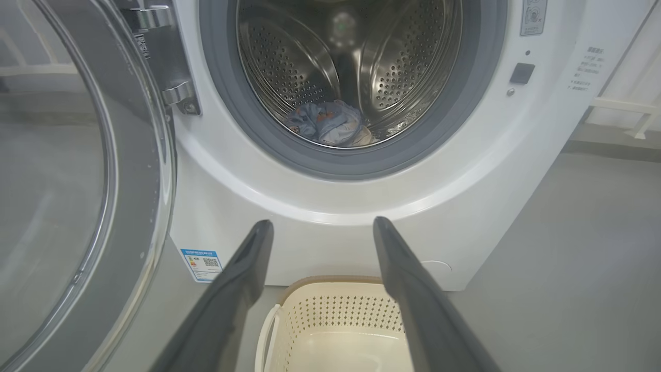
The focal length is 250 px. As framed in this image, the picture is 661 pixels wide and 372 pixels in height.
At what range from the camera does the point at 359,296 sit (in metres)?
0.437

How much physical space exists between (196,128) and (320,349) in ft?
1.394

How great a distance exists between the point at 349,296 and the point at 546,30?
0.451 meters

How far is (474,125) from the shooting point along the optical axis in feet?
1.067

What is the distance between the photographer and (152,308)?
1.602ft

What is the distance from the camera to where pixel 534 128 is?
0.304 meters

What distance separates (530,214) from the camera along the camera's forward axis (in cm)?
75.8

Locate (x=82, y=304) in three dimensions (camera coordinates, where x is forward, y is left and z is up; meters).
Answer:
(0.176, 0.180, -0.092)

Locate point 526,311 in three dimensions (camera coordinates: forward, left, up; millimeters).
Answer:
(517, -423, -281)

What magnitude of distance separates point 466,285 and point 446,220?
0.219m

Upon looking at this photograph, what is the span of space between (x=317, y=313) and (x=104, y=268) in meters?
0.351

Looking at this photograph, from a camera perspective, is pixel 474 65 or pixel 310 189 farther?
pixel 310 189

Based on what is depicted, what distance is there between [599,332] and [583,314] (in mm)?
41

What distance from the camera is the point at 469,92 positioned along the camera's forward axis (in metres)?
0.298

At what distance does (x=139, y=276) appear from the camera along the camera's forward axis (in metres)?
0.176

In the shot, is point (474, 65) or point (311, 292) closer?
point (474, 65)

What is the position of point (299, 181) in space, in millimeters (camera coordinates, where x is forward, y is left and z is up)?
(382, 43, -3)

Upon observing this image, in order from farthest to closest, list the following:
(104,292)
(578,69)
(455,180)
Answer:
(455,180)
(578,69)
(104,292)

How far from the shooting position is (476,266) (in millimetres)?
475

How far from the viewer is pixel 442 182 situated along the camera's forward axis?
14.70 inches

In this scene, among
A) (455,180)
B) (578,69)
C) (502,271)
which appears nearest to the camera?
(578,69)

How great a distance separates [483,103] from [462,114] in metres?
0.027

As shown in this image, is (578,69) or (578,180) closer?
(578,69)
